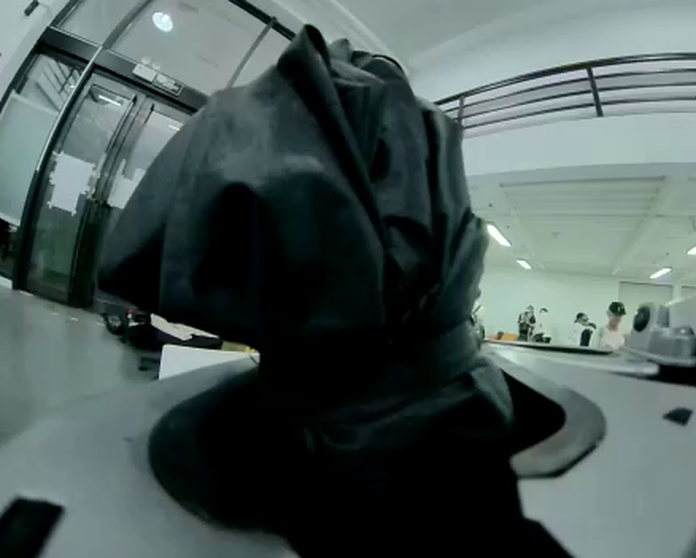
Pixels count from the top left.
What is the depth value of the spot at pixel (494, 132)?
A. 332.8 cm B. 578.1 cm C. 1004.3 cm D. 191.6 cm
D. 191.6 cm
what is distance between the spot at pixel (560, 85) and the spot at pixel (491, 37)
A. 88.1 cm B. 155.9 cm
B. 155.9 cm
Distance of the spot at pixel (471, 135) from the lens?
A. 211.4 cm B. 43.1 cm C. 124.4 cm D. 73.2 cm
A. 211.4 cm
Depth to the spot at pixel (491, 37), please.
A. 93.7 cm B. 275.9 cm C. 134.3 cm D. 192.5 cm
D. 192.5 cm
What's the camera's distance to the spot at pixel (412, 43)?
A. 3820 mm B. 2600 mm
B. 2600 mm
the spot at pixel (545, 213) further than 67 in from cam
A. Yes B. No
A. Yes
